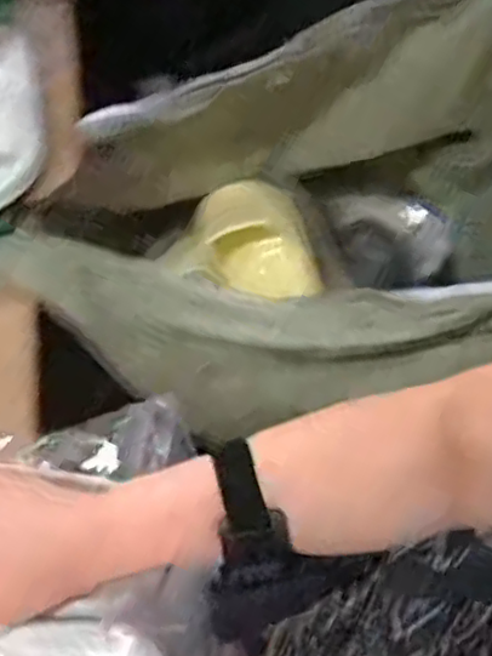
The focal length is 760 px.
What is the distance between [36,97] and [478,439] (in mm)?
573

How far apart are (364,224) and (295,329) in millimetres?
338

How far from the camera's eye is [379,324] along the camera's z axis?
601mm

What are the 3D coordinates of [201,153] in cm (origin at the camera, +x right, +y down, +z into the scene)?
(-5.3, -22.2, 94.2)

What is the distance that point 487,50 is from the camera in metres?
0.824

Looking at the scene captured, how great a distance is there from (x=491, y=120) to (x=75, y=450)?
0.663m

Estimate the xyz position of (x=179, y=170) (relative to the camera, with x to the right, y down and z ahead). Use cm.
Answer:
(-8.1, -20.3, 95.7)

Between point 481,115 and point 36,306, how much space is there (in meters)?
0.601

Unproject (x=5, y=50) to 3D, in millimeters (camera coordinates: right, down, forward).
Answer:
(-246, -289, 783)

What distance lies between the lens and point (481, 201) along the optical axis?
100.9 centimetres

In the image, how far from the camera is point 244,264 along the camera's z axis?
85.9cm

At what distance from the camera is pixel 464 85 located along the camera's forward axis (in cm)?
88.5

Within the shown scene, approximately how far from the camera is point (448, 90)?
90.5cm

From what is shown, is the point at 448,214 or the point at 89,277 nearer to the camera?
the point at 89,277

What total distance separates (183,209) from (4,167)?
1.061ft

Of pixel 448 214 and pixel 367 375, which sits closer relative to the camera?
pixel 367 375

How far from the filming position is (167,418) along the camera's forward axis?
49.8cm

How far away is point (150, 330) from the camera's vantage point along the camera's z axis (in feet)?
2.170

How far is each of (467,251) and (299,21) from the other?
31.43 inches

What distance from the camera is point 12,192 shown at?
25.17 inches
